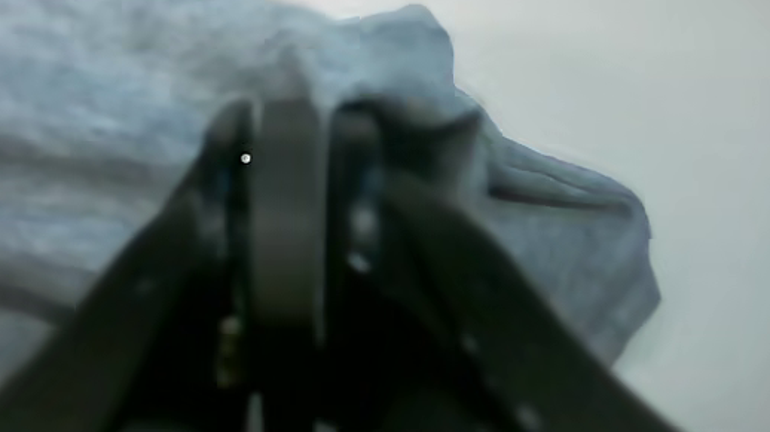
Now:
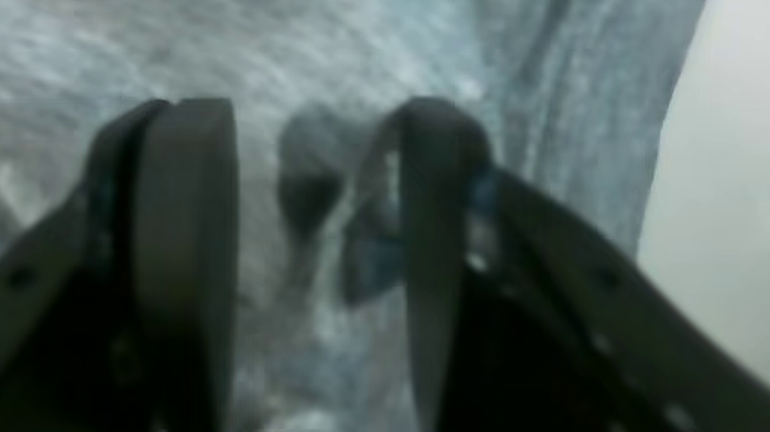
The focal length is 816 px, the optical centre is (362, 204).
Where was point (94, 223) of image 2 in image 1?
on the gripper
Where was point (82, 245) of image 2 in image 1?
on the gripper
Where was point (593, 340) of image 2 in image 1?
on the gripper
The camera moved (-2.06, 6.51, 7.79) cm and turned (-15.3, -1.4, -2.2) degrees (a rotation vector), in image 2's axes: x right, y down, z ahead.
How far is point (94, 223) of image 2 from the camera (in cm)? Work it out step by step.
Match in image 1: it moves with the camera, so can't triangulate
Depth by eye ≈ 8.7 cm
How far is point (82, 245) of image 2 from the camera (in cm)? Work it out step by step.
Match in image 1: it moves with the camera, so can't triangulate
Depth by eye ≈ 8.4 cm
